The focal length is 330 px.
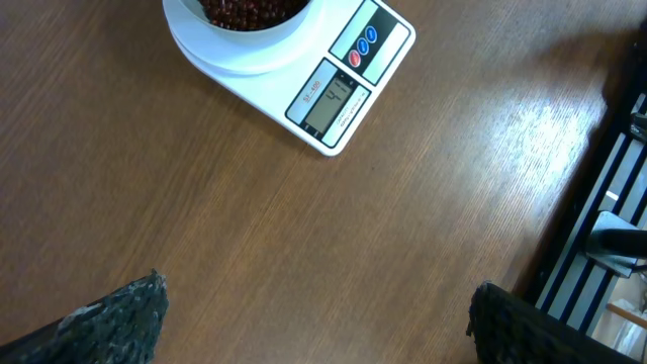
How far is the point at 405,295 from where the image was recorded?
31.6 cm

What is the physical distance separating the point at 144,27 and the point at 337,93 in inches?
8.03

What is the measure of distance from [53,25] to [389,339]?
44.8cm

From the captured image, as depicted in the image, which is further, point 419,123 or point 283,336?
point 419,123

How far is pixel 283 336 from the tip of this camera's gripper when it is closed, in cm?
24.2

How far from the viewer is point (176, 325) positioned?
303 millimetres

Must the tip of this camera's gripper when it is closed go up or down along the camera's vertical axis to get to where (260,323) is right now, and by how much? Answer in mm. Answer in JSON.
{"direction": "down", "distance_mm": 99}

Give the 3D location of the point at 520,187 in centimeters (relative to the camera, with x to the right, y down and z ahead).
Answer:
(19.9, 0.5, 33.0)

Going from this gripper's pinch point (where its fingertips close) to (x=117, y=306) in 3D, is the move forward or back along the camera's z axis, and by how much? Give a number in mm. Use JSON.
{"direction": "back", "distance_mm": 21}

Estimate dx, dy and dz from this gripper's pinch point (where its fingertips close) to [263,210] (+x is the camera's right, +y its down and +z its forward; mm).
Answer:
(-57, -6, 219)

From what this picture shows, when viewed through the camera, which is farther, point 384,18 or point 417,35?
point 417,35

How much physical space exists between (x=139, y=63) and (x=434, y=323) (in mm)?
384

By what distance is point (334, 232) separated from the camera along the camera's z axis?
12.47 inches

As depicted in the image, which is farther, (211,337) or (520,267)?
(520,267)

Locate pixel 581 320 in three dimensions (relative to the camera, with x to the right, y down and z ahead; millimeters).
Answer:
(243, 130, 306)

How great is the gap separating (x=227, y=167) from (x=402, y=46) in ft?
0.676

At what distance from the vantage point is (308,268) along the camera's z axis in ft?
1.027

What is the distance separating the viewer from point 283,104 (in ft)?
0.988

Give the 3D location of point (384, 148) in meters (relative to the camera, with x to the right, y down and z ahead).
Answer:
(0.060, -0.034, 0.325)

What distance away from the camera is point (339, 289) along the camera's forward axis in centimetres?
31.3

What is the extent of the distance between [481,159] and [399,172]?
0.086m

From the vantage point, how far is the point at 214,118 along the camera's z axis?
31.9cm

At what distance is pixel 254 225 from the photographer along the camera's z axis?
31.3cm

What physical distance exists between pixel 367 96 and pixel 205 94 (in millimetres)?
157

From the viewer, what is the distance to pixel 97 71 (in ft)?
1.040
